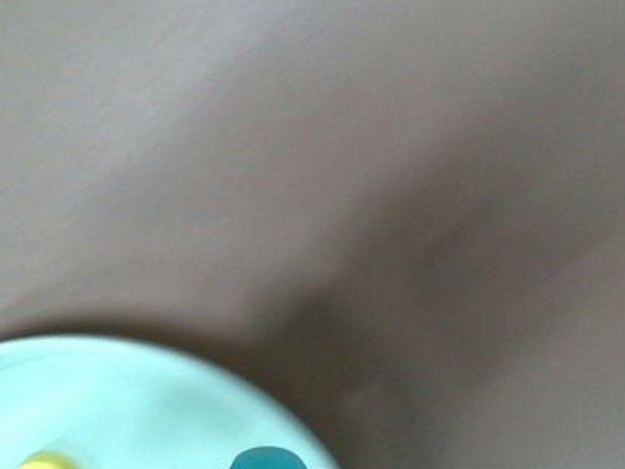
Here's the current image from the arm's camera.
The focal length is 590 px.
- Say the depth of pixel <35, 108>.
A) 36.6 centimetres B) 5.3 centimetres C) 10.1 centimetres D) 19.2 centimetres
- D
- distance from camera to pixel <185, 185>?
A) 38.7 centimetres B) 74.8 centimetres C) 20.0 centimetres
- C
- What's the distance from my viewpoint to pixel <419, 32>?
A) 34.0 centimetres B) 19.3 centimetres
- B
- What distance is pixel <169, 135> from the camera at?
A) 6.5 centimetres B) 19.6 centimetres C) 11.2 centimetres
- B
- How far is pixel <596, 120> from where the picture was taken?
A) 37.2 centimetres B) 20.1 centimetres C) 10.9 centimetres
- B
